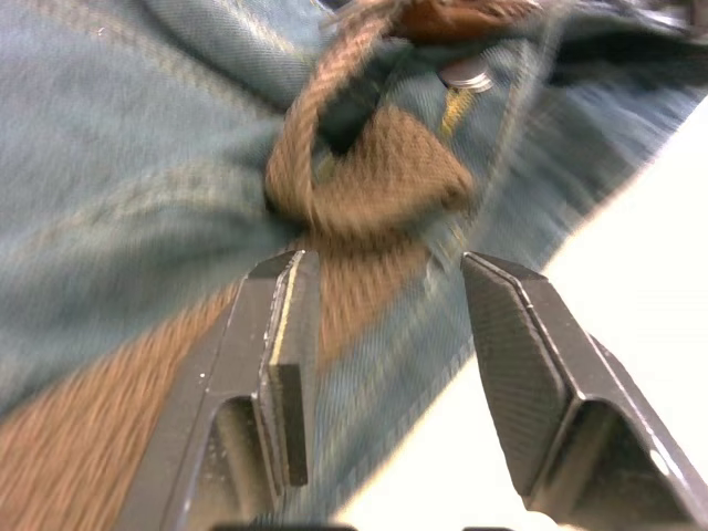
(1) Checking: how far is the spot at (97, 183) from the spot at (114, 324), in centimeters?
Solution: 4 cm
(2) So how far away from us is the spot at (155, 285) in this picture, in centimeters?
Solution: 10 cm
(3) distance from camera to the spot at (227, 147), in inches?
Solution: 5 in
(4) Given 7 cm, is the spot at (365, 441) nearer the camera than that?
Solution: no
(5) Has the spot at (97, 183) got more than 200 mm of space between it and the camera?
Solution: no
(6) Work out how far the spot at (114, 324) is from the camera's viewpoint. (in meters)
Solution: 0.09 m
